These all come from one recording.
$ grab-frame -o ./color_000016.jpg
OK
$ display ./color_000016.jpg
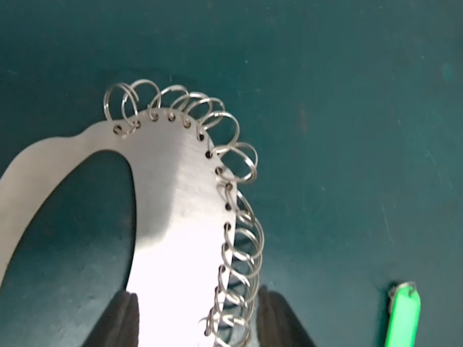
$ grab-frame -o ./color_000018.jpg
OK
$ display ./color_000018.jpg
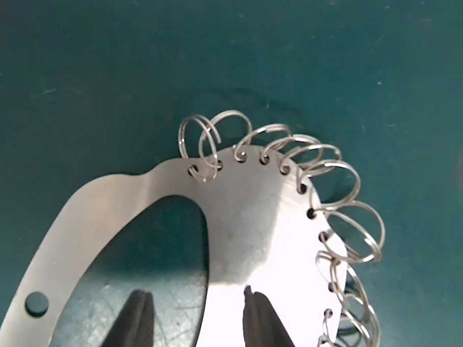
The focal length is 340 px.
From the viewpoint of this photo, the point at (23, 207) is 125 mm away.
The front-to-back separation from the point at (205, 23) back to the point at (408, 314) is 28 mm.
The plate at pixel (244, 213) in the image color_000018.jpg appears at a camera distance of 139 mm.
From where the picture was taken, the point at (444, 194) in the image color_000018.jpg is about 154 mm away.
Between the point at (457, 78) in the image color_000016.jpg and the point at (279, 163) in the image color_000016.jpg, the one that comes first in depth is the point at (279, 163) in the image color_000016.jpg.
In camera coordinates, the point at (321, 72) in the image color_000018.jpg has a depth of 139 mm.
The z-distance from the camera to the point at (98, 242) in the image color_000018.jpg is 131 mm.
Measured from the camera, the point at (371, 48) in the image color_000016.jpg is 233 mm away.
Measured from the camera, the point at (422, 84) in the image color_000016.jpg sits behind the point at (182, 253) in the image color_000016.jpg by 77 mm.
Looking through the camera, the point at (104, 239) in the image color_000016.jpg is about 160 mm away.
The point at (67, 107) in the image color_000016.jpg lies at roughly 152 mm from the camera.
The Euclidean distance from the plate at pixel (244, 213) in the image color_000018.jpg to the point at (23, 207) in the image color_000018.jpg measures 83 mm.
